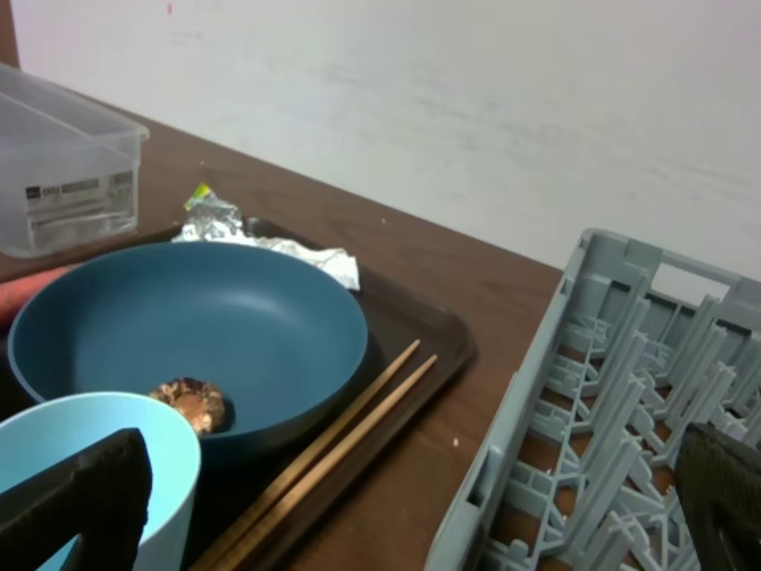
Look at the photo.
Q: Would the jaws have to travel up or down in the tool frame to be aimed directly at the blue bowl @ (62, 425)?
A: Move the gripper down.
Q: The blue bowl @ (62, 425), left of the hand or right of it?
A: Hmm, left.
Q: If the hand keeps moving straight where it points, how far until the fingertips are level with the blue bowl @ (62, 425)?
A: That'd be 3.4 inches.
